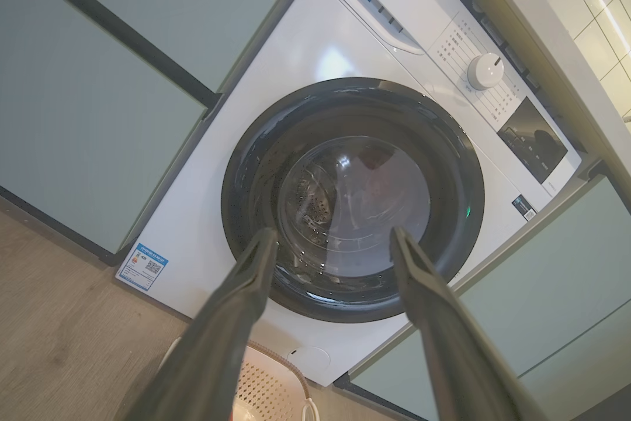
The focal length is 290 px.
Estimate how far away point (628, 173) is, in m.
0.53
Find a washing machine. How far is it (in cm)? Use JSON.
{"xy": [382, 129], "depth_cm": 50.0}
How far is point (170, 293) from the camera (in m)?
0.64
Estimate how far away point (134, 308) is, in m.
0.63
